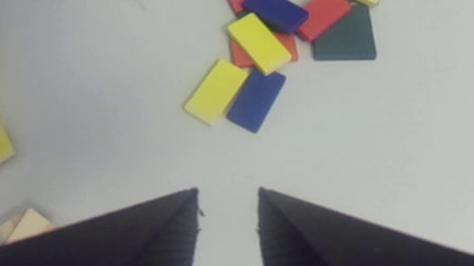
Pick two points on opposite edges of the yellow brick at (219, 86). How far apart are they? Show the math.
True span: about 4.1 cm
Endpoints: (197, 117), (234, 66)
Apparent span = sqrt((234 - 197)^2 + (117 - 66)^2) = 63 px
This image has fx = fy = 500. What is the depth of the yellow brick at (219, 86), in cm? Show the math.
Depth = focal length * true span / apparent span = 500 * 4.1 / 63 = 32.5 cm
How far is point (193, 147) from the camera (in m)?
0.296
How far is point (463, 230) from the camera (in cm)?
26.6
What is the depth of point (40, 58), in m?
0.328
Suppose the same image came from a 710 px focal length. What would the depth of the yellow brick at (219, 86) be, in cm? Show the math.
Depth = focal length * true span / apparent span = 710 * 4.1 / 63 = 46.2 cm
